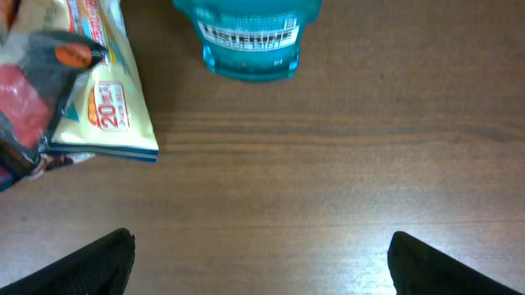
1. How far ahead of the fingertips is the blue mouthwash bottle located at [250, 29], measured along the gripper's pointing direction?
About 0.077 metres.
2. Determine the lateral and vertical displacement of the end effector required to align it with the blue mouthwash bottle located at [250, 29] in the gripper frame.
0.005 metres left, then 0.069 metres up.
